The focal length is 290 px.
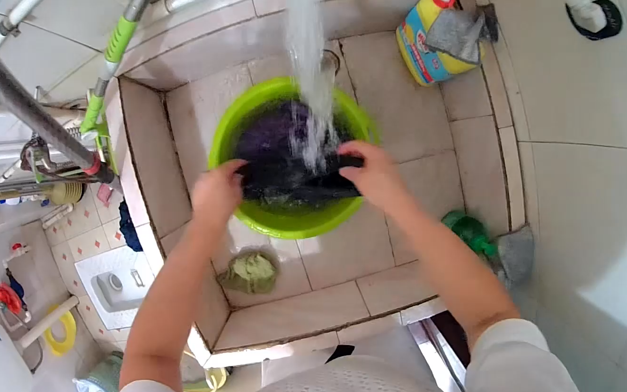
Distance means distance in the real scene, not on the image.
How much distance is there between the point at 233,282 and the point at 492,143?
59.0cm

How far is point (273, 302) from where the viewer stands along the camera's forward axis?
0.62 meters

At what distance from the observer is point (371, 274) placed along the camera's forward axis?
0.63m

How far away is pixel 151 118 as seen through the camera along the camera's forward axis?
0.49m

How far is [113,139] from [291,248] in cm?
41.5

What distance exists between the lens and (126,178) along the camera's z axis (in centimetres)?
41.1

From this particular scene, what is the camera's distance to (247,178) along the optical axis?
1.590 ft

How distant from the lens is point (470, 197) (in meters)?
0.58

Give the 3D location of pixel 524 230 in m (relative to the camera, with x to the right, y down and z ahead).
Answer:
(0.394, 0.061, 0.438)

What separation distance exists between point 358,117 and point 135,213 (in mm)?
408

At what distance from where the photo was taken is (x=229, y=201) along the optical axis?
400mm

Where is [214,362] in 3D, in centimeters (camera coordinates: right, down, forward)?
(-19.2, 31.4, 46.4)

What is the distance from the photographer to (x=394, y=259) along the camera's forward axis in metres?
0.63

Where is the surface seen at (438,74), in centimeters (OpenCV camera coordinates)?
(22.8, -22.8, 47.0)

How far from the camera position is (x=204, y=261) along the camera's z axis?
366mm

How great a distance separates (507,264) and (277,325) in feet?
1.50
